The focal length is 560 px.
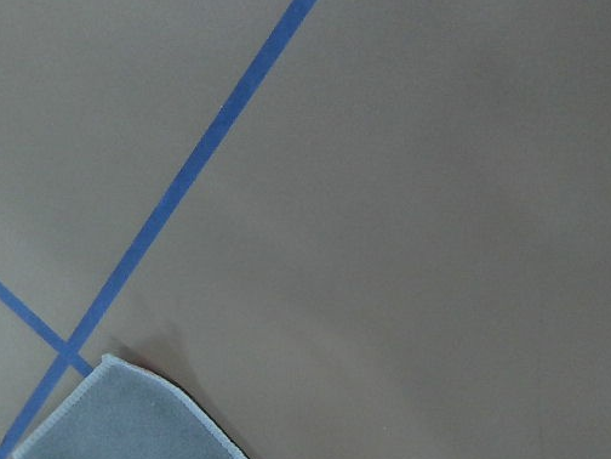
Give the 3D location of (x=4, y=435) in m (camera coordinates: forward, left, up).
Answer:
(0.385, 0.209, -0.143)

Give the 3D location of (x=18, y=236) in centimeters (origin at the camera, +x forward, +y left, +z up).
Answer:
(35.0, 18.3, -0.4)

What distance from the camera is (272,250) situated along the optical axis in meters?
0.307

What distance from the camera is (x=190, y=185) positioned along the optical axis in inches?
12.29

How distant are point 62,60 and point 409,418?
28.1cm

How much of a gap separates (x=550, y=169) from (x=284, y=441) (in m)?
0.207

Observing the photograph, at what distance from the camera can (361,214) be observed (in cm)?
29.0

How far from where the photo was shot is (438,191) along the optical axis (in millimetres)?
278

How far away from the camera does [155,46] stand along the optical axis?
30.1 cm

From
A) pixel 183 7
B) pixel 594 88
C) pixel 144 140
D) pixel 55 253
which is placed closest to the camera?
pixel 594 88

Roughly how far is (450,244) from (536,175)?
52 mm

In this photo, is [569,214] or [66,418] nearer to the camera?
[569,214]

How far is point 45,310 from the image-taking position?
1.167 feet

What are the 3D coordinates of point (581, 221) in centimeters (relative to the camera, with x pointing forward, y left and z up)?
(26.4, -12.8, 0.4)

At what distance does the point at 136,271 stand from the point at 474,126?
0.677 feet

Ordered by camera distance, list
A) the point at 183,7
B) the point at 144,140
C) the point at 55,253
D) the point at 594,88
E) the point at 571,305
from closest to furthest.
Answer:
the point at 594,88
the point at 571,305
the point at 183,7
the point at 144,140
the point at 55,253

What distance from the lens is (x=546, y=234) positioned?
0.269 meters

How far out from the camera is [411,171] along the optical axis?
28.0 cm

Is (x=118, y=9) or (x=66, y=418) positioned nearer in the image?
(x=118, y=9)

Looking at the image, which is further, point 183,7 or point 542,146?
point 183,7

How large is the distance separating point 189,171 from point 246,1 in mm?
96

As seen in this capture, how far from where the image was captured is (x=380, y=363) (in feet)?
0.997
